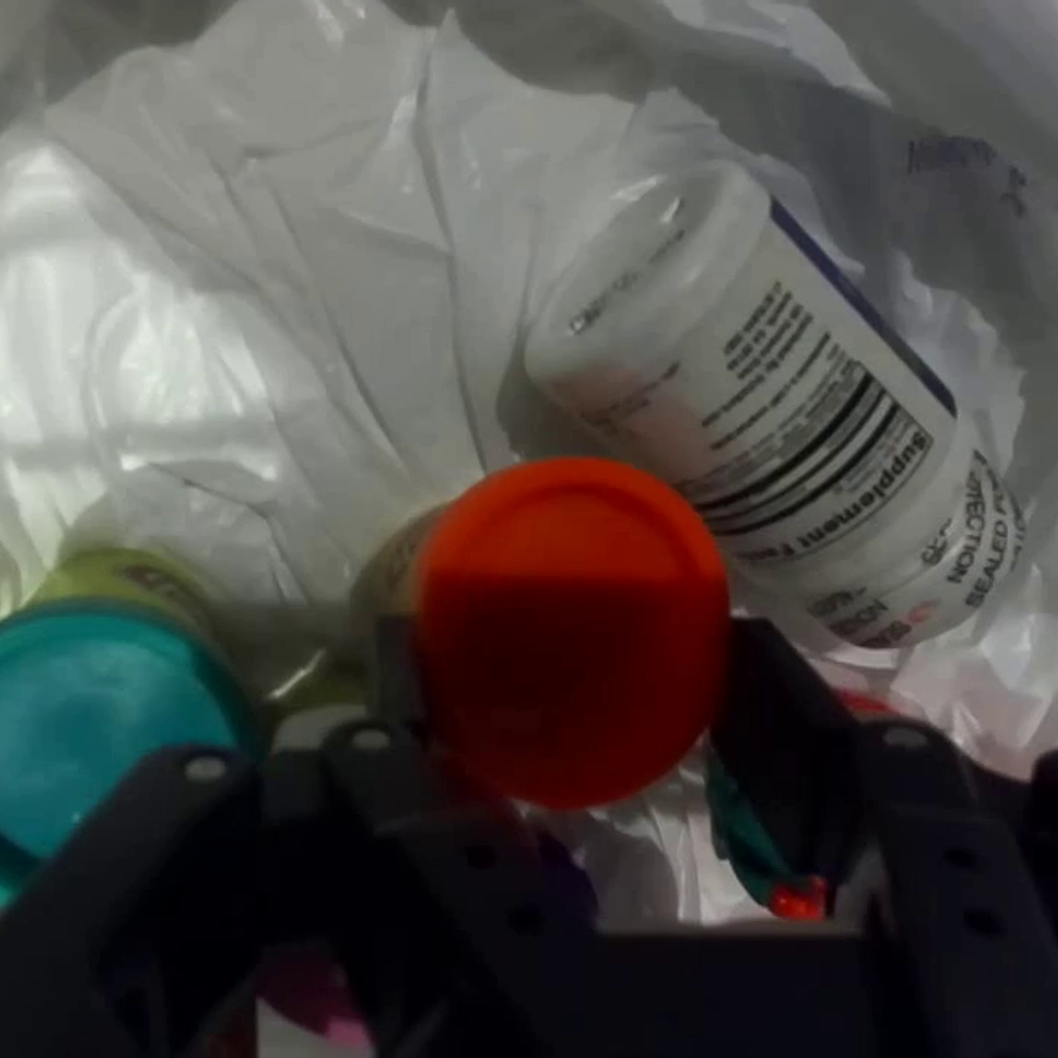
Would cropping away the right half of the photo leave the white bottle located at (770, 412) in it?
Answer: No
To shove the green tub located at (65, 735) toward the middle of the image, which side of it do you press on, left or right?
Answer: Left
